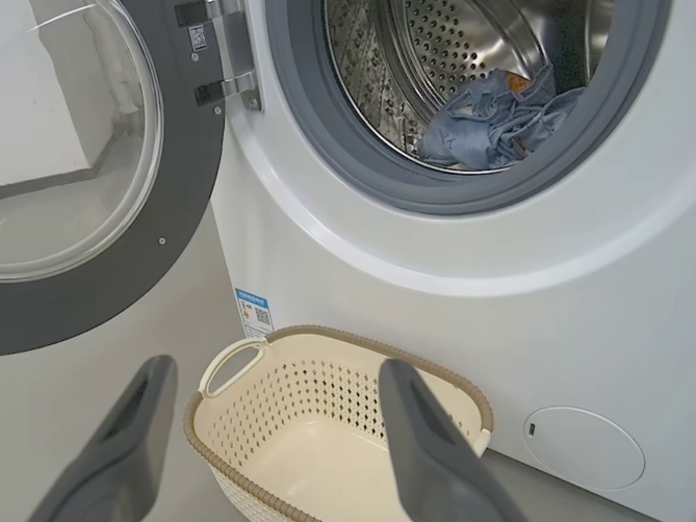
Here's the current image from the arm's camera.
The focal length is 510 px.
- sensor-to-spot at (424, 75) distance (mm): 724
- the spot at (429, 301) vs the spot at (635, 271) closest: spot at (635, 271)
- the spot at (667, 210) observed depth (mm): 379
